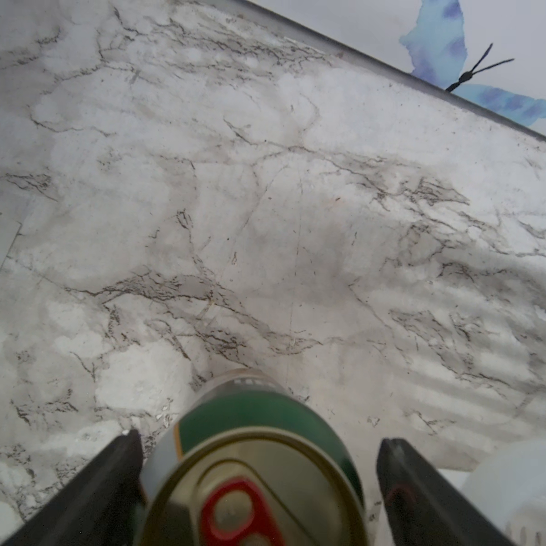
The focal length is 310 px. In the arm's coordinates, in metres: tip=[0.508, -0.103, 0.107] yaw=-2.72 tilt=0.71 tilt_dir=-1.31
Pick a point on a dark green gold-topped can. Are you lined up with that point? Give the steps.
Dark green gold-topped can: at (252, 465)
Going straight down, the gripper lands at: (258, 451)
Error right in the picture ≈ -0.005 m
Error up in the picture ≈ 0.004 m
Picture right, in the arm's axes = (cos(yaw), sin(yaw)) = (cos(-2.72), sin(-2.72)) = (-0.912, -0.409)
Picture up, in the arm's axes = (-sin(yaw), cos(yaw)) = (0.409, -0.912)
Move = error right · picture right + error up · picture up = -0.005 · (-0.912, -0.409) + 0.004 · (0.409, -0.912) = (0.006, -0.002) m
New position = tip + move = (0.508, -0.103) + (0.006, -0.002) = (0.514, -0.105) m
Length of the move = √(0.006² + (-0.002)²) = 0.006 m
Lined up (within 0.02 m)? 0.006 < 0.02, so yes
